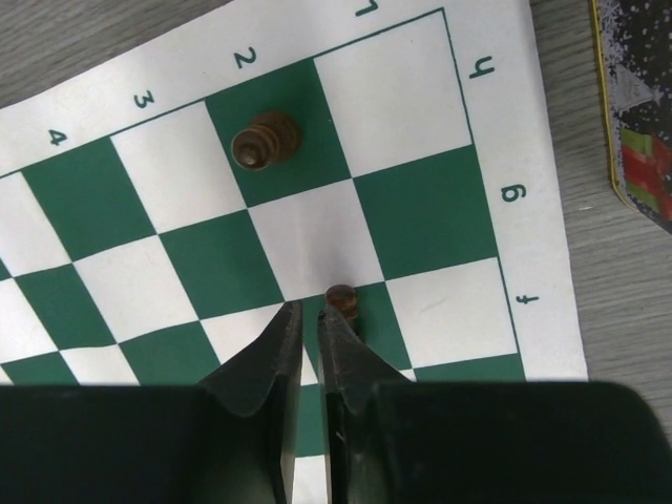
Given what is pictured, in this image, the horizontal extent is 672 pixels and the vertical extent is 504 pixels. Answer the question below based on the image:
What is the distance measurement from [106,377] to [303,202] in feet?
0.407

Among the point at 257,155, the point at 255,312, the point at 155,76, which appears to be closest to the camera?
the point at 257,155

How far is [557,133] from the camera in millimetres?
129

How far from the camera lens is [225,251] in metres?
0.160

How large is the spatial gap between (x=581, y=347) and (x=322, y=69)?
122mm

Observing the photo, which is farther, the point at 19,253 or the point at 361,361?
the point at 19,253

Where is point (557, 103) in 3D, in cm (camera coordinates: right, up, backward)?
(6.0, 4.1, -12.6)

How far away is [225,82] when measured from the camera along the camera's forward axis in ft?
0.450

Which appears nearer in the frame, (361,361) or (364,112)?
(361,361)

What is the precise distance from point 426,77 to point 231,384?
0.322ft

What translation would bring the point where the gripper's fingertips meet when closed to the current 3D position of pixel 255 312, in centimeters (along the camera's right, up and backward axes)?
(-2.1, -0.2, -2.0)

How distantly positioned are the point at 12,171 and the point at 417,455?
184 millimetres

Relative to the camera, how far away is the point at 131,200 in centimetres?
15.8

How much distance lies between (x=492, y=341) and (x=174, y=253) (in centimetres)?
11.7

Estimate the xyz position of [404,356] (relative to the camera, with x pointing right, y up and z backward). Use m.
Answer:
(0.025, -0.038, -0.166)

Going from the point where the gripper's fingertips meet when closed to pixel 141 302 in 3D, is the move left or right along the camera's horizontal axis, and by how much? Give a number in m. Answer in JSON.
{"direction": "left", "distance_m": 0.067}

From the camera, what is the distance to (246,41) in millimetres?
132

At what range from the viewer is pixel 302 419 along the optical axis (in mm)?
186

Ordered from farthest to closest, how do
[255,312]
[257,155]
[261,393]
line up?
1. [255,312]
2. [257,155]
3. [261,393]

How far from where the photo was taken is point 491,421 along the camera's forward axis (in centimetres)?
3.3

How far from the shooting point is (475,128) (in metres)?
0.132

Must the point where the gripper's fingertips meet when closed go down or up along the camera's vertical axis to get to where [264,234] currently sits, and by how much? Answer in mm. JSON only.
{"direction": "up", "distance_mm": 26}

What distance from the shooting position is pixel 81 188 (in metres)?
0.159

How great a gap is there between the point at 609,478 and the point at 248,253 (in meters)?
0.139

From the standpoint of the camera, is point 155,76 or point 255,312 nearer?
point 155,76

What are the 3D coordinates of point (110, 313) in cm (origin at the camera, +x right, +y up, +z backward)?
(-9.2, -2.5, -18.0)

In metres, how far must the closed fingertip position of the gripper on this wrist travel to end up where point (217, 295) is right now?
0.040
